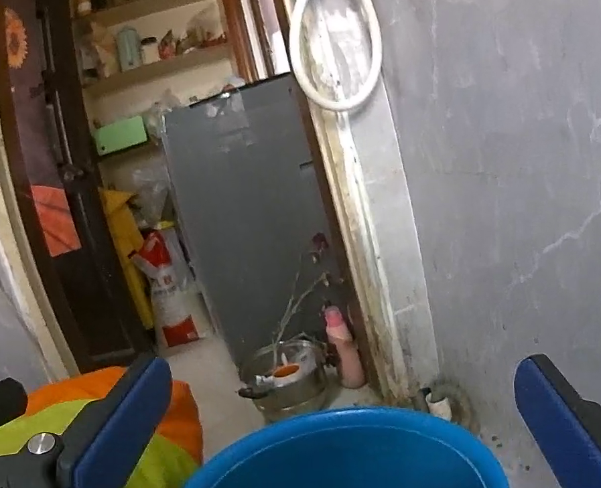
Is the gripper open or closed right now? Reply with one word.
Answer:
Open
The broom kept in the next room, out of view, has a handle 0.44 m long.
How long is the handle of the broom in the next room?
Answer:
It's 0.44 m long.
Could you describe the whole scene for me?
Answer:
The view looks past a blue, round-rimmed container toward a doorway, with a worn grey wall on the right. A metal pot and a pink bottle sit on the floor near a large grey panel, and shelves with assorted items are visible behind. A white ring hangs near the top, and orange and green fabric shows at the lower left.
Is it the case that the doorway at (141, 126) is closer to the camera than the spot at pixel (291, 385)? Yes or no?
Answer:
No
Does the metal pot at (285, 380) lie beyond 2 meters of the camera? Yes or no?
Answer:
No
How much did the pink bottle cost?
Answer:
I can't tell its price from the photo.
